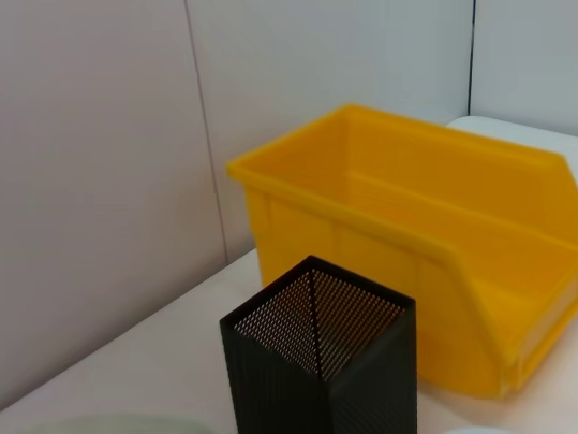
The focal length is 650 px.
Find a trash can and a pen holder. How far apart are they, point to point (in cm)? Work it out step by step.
Trash can: at (420, 240), depth ≈ 36.3 cm
Pen holder: at (321, 361), depth ≈ 39.7 cm
Gap in the image plane ≈ 9.5 cm
Depth gap = 39.7 - 36.3 = 3.4 cm
Total distance = √(gap in the image plane² + depth gap²) = √(9.5² + 3.4²) = 10.1 cm
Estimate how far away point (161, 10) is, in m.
0.453
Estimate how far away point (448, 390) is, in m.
0.424
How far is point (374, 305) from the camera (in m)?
0.350
